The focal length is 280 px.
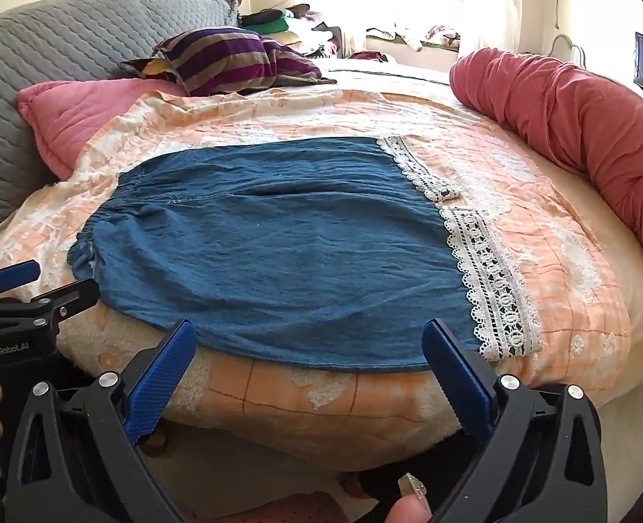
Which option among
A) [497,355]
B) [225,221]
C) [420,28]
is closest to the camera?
[497,355]

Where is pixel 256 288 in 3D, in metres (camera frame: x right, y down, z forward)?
(-0.054, 0.023, 0.225)

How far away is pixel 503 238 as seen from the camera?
28.4cm

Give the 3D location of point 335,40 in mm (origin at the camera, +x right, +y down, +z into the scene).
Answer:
(160, -1994, 1932)

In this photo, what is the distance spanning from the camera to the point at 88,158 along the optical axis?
0.389 m

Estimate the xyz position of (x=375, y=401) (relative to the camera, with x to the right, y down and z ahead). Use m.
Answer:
(0.040, 0.103, 0.184)

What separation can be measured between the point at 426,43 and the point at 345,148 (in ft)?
9.207

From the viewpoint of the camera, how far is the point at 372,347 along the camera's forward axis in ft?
0.639

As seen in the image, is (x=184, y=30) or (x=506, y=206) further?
(x=184, y=30)

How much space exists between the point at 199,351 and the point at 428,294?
7.69 inches

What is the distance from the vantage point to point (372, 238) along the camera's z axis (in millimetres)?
270

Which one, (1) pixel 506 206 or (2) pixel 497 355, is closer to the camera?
(2) pixel 497 355

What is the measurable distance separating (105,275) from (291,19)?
2139 millimetres

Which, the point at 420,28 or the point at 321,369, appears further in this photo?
the point at 420,28

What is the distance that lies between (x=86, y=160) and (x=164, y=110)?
25.4 cm

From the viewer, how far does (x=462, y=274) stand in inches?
9.47

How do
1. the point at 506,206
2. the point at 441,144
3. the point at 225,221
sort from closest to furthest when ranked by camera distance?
the point at 225,221, the point at 506,206, the point at 441,144

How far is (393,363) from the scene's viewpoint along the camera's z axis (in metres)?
0.187

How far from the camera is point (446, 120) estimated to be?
24.39 inches

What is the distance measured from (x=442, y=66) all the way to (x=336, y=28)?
3.863 ft

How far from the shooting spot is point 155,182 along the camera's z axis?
0.346 metres

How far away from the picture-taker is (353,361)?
0.622ft

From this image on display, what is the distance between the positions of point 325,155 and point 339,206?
15.8cm
